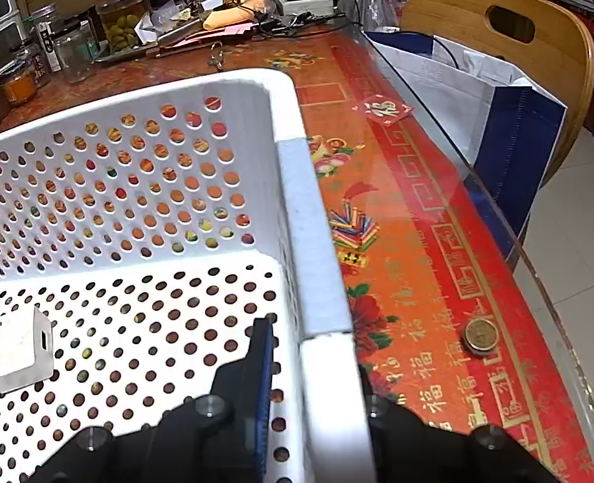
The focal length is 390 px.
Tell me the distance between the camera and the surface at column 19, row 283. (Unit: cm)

About 24.8 cm.

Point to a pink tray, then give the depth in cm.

I can't answer that: there isn't a pink tray in the photo.

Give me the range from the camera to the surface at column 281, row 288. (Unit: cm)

About 22.9 cm.

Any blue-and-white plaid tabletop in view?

Nope.

